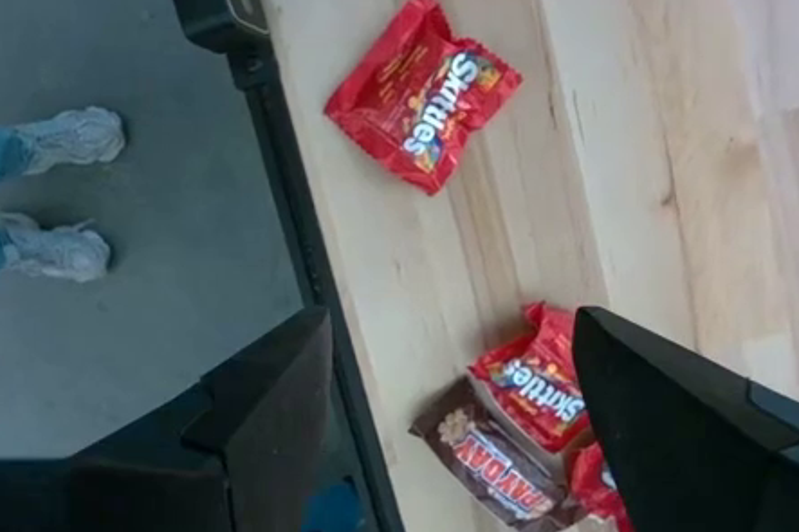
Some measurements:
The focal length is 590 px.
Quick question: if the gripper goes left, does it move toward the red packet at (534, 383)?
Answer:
No.
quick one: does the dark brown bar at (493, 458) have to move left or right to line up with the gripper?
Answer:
left
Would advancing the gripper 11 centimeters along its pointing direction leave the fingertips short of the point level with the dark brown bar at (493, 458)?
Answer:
Yes.
